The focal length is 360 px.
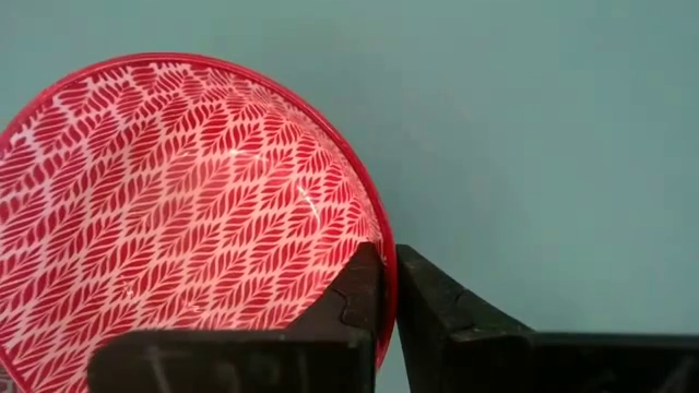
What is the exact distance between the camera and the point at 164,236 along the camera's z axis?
0.12 metres

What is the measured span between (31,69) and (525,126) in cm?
23.7

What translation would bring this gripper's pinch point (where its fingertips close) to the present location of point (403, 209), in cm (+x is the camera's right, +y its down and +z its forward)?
(1.3, -1.3, 6.4)

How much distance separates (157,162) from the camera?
0.12m

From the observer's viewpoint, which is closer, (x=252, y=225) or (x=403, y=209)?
(x=252, y=225)

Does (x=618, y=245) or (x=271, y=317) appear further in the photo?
(x=618, y=245)

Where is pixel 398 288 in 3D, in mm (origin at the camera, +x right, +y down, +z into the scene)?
(12, 24, 94)

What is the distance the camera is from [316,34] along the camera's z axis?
162mm

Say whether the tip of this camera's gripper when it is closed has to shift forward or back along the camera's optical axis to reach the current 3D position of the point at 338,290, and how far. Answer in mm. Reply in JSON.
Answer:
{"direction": "back", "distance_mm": 36}

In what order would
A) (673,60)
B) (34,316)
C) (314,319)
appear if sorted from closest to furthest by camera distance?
(314,319) < (34,316) < (673,60)

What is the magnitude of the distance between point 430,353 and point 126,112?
0.11m

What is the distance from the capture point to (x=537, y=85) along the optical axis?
16.2cm

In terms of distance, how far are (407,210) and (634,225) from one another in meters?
0.11

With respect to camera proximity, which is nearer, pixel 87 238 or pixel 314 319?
pixel 314 319

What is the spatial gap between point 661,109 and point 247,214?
189mm

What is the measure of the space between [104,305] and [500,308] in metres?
0.17

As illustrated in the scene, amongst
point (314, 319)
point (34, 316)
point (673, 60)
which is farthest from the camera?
point (673, 60)

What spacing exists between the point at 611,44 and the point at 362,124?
0.12 meters

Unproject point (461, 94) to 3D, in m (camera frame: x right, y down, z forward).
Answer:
(0.049, -0.048, 0.164)

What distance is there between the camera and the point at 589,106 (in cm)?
16.3

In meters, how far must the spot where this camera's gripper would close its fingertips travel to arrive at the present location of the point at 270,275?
0.04

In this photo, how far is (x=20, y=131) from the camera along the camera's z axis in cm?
9.6

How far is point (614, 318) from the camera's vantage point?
17.8cm

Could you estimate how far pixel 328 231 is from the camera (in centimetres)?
11.6

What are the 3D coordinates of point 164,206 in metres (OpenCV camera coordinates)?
(-0.065, 0.003, 0.120)

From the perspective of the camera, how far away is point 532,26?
0.16 metres

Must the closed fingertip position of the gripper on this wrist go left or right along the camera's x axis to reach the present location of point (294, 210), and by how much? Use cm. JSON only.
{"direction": "left", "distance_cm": 3.1}
